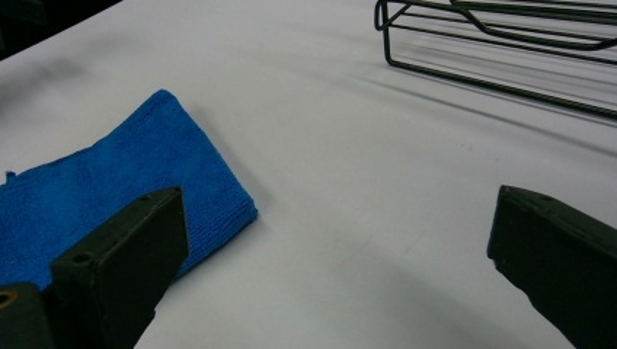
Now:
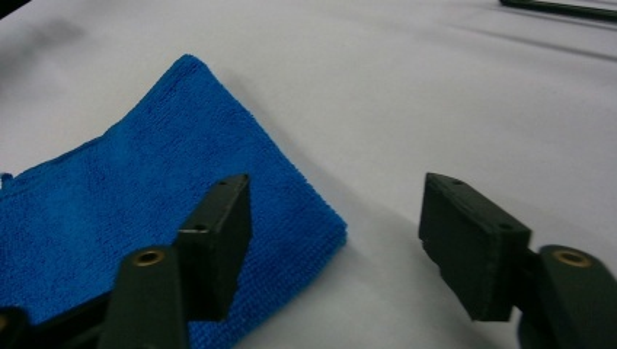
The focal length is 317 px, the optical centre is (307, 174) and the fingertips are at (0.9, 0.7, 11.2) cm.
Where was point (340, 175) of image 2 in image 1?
[262, 175]
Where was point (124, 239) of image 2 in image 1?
[100, 215]
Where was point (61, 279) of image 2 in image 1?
[49, 244]
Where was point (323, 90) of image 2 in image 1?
[261, 118]
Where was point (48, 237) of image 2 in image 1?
[41, 216]
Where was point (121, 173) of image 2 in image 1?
[103, 172]
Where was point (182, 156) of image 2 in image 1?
[151, 160]
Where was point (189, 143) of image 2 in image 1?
[157, 151]
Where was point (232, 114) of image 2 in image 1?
[190, 131]
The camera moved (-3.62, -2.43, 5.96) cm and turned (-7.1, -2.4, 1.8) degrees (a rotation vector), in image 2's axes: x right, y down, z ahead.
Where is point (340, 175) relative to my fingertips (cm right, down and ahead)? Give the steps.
Same point in image 1: (262, 175)
Lens distortion: small
Without the rotation = (262, 175) rotated by (7.1, 2.4, -1.8) degrees = (275, 137)
Disparity in x = 275 - 340 = -65 px
Pixels from centre = 275 - 307 = -32 px
Depth = (focal length * move right - pixels from centre * move ahead) / disparity = (317 * (-3.62) - (-32) * 5.96) / (-65) = (-1147.54 - (-190.72)) / (-65) = -956.82 / (-65) = 14.7 cm
Right of the camera = (x - centre x) * depth / focal length = (340 - 307) * 14.7 / 317 = 1.5 cm
Down from the camera = (y - centre y) * depth / focal length = (175 - 174) * 14.7 / 317 = 0.0 cm
Offset = (right, down, depth) - fingertips = (1.5, 0.0, 14.7) - (0.9, 0.7, 11.2) = (0.6, -0.7, 3.5) cm
Is that point where the fingertips would close? no
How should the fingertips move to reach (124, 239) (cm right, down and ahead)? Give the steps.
Same point in image 1: (100, 215)
Lens distortion: small
Without the rotation = (100, 215) rotated by (7.1, 2.4, -1.8) degrees = (121, 181)
Disparity in y = 181 - 239 = -58 px
Pixels from centre = 181 - 174 = 7 px
Depth = (focal length * move down - pixels from centre * move ahead) / disparity = (317 * (-2.43) - 7 * 5.96) / (-58) = (-770.31 - 41.72) / (-58) = -812.03 / (-58) = 14.0 cm
Right of the camera = (x - centre x) * depth / focal length = (124 - 307) * 14.0 / 317 = -8.1 cm
Down from the camera = (y - centre y) * depth / focal length = (239 - 174) * 14.0 / 317 = 2.9 cm
Offset = (right, down, depth) - fingertips = (-8.1, 2.9, 14.0) - (0.9, 0.7, 11.2) = (-9.0, 2.2, 2.8) cm
Is that point where the fingertips would close? no
